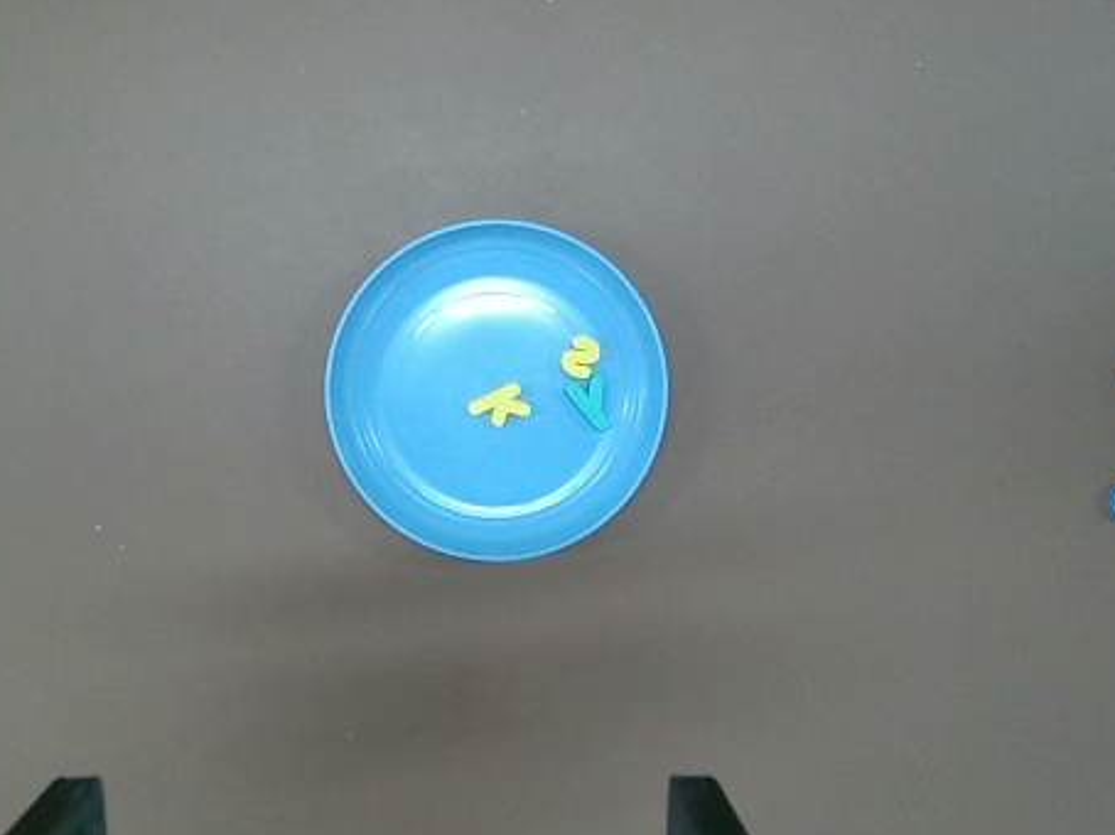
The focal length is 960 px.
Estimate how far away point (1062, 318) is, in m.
0.565
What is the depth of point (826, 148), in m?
0.557
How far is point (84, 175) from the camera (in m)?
0.564
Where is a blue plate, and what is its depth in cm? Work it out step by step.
Location: (499, 354)
Edge pixels: (376, 511), (616, 271)
Size in pixels = √((616 − 376)² + (511 − 271)²) = 339 px
Physical size ≈ 19.6 cm
Depth = focal length × physical size ÷ size in pixels = 960 × 19.6 ÷ 339 = 55.5 cm
